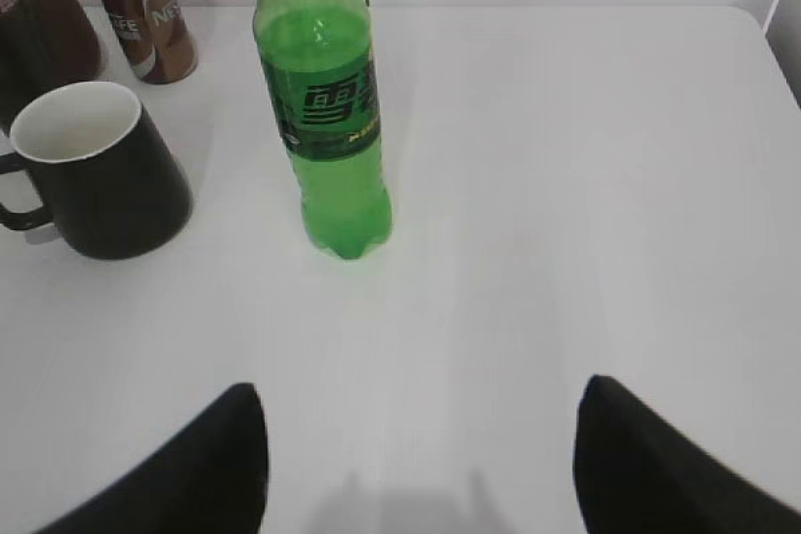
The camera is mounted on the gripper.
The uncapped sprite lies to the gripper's left.
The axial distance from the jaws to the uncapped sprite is 257 millimeters.
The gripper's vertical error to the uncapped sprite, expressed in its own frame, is 10 millimeters up.
